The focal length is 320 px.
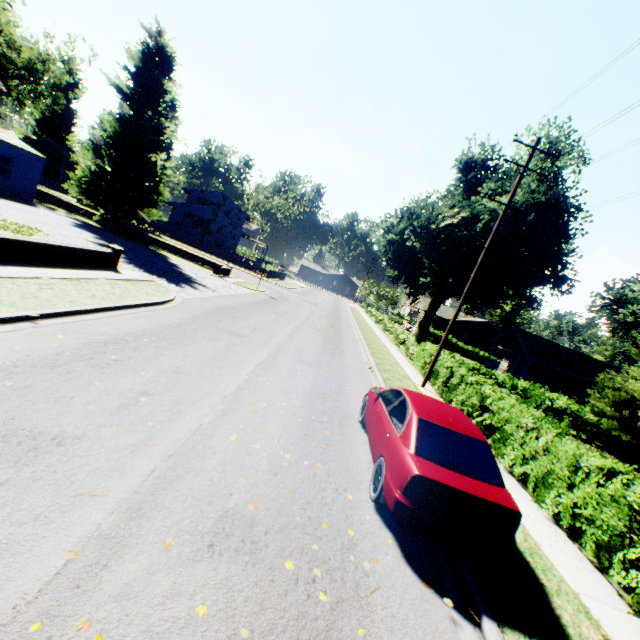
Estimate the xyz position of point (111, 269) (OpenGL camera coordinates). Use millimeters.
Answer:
(-8618, 2087, -13227)

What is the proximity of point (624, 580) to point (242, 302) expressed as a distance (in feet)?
56.0

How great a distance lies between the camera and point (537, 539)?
604 centimetres

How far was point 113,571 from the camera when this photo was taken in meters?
2.84

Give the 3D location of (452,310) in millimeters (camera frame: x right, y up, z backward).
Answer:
(23420, 1679, -56562)

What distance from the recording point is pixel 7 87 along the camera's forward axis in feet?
95.9

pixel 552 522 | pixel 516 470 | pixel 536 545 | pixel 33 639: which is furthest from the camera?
pixel 516 470

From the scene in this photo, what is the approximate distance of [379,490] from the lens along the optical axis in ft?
16.6

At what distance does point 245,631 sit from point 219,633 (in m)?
0.23

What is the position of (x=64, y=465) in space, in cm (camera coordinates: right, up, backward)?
(-293, -167, -367)

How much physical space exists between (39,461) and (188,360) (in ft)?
14.0

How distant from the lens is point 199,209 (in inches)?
1853

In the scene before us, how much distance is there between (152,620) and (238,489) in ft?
5.86

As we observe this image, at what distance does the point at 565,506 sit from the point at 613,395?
15193mm

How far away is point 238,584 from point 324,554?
117 centimetres

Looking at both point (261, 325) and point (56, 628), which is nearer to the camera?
point (56, 628)

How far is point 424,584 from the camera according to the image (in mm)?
4090

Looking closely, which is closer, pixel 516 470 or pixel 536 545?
pixel 536 545

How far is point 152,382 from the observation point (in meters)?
6.17

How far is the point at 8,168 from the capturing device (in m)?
22.2

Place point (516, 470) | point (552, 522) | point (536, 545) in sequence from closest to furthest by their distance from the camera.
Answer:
point (536, 545) → point (552, 522) → point (516, 470)

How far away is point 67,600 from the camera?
99.3 inches

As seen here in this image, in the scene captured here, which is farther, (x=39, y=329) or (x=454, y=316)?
(x=454, y=316)
